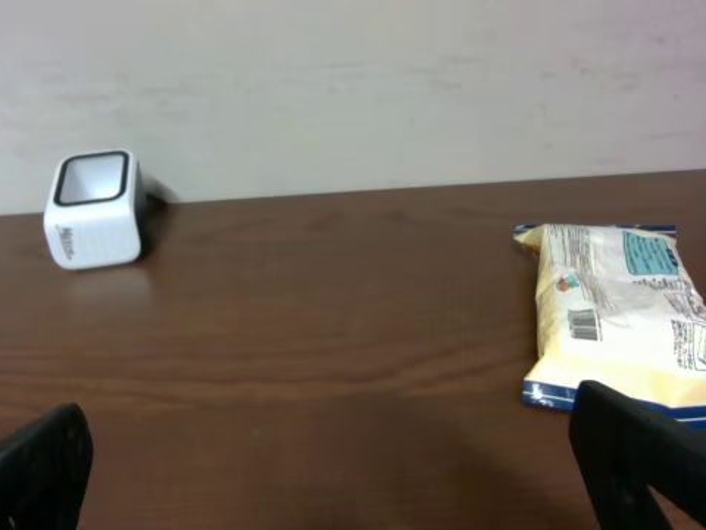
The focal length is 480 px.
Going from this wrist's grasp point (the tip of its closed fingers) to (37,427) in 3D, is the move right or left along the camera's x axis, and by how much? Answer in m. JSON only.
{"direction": "left", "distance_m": 0.046}

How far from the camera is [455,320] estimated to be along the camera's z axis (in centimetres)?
39.5

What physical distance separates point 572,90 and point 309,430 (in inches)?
20.05

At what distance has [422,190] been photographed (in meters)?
0.626

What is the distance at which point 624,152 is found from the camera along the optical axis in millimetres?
630

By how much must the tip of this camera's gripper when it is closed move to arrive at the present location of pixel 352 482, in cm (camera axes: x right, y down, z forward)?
(0.7, 8.8, 17.6)

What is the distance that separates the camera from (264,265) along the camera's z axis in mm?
476

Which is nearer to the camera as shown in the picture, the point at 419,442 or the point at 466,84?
the point at 419,442

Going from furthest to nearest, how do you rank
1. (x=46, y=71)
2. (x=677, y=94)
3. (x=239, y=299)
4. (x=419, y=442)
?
(x=677, y=94), (x=46, y=71), (x=239, y=299), (x=419, y=442)

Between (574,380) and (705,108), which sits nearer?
(574,380)

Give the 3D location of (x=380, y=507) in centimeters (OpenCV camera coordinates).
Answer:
(1.4, 13.0, 25.8)

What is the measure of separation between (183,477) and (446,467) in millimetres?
153

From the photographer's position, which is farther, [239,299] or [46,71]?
[46,71]

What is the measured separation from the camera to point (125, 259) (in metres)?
0.482

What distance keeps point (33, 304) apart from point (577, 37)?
63.7cm

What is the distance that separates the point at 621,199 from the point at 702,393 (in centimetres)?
34.8

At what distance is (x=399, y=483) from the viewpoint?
27.0 centimetres

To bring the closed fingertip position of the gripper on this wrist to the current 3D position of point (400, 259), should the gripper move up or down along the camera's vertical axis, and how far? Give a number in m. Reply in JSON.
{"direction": "up", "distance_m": 0.040}

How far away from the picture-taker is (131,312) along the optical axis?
0.411m

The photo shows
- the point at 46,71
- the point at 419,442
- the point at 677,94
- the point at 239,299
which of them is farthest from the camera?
the point at 677,94

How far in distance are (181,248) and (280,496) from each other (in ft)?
1.065

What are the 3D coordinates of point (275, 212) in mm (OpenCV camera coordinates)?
(-96, -64, 583)

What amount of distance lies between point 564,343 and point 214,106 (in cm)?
45.4

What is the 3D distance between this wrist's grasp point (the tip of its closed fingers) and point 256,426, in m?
0.228

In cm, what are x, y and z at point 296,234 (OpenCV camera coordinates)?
(-6.4, -3.4, 53.1)

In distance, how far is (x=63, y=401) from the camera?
1.057 feet

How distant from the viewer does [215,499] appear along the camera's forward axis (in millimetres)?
260
